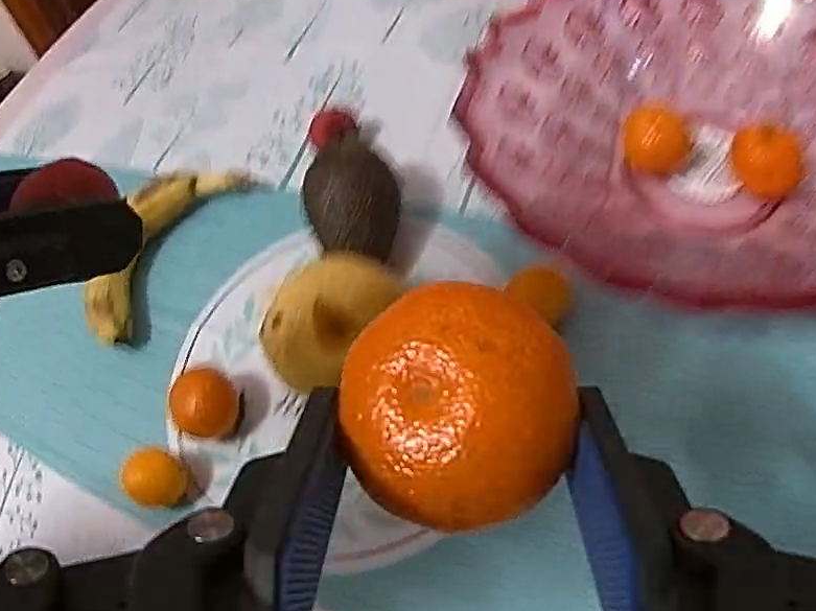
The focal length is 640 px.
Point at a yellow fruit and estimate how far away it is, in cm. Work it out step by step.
Location: (322, 307)
Edges: (279, 375), (364, 257)
Apparent size = √((364 - 279)² + (375 - 257)²) = 145 px
True size ≈ 6.8 cm
Depth = focal length × true size / apparent size = 640 × 6.8 / 145 = 30.0 cm
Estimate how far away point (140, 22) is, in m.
0.63
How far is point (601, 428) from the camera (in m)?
0.10
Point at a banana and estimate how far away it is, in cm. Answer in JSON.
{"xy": [165, 198], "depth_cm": 40.1}
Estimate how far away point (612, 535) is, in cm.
8.3
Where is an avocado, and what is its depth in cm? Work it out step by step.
Location: (350, 189)
Edges: (302, 184), (400, 204)
Apparent size = √((400 - 302)² + (204 - 184)²) = 100 px
True size ≈ 5.6 cm
Depth = focal length × true size / apparent size = 640 × 5.6 / 100 = 35.8 cm
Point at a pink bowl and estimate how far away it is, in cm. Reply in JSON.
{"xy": [722, 43], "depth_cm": 38.5}
